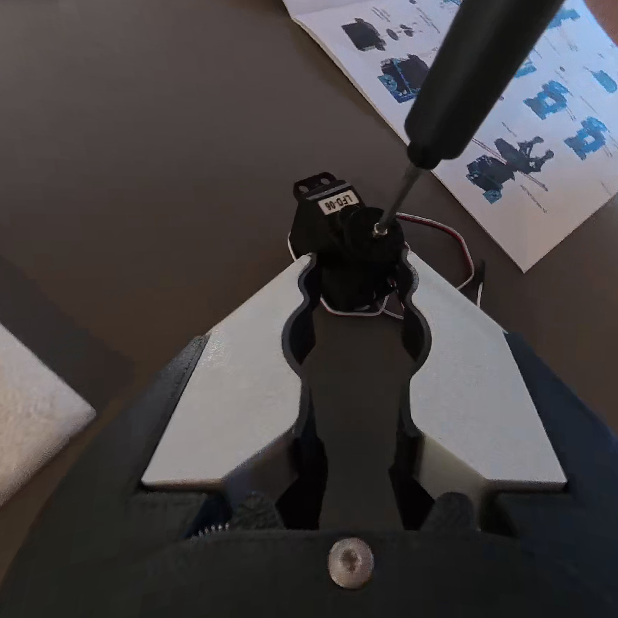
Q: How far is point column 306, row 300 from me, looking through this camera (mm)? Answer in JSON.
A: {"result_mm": 107}
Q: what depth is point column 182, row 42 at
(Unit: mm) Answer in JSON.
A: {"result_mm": 213}
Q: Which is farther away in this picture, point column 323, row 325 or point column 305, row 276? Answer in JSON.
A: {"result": "point column 323, row 325"}
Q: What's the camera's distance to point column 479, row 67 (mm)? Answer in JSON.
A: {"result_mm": 69}
